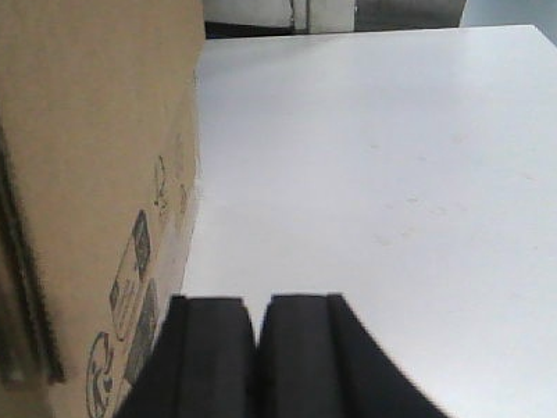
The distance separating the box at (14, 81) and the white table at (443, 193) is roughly 37.5 cm.
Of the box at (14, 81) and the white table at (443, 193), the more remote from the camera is the white table.
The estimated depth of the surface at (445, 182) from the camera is 47.9 cm.
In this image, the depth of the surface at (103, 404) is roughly 20.1 cm.
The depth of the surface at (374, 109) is 57.0 cm.
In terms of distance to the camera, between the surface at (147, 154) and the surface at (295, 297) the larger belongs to the surface at (147, 154).
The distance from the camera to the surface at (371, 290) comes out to 39.4 cm.
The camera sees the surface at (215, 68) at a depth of 64.9 cm.
